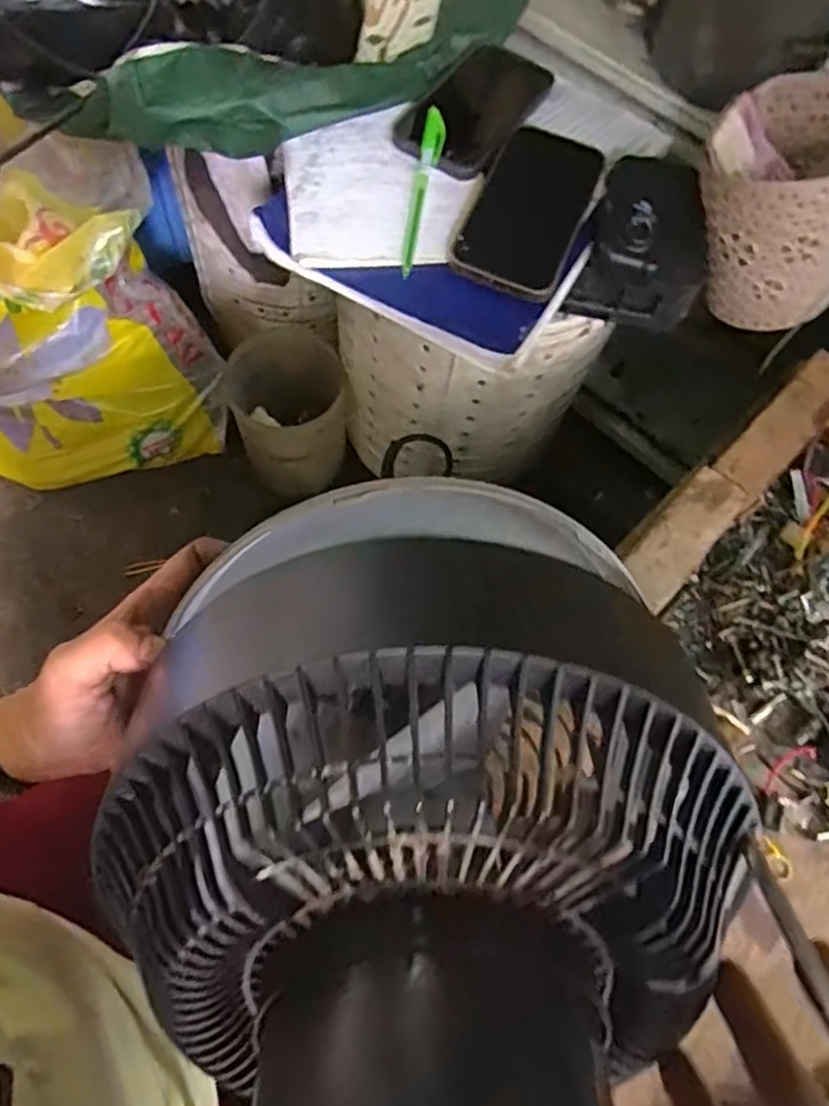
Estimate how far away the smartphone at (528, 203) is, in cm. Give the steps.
Edges: (561, 136), (495, 286)
Physical size parallel to the image plane ≈ 12.2 cm
Apparent size = sqrt((561 - 495)^2 + (286 - 136)^2) = 164 px
Focal length ≈ 670 px
Distance from the camera = focal length * physical size / apparent size = 670 * 12.2 / 164 = 49.8 cm
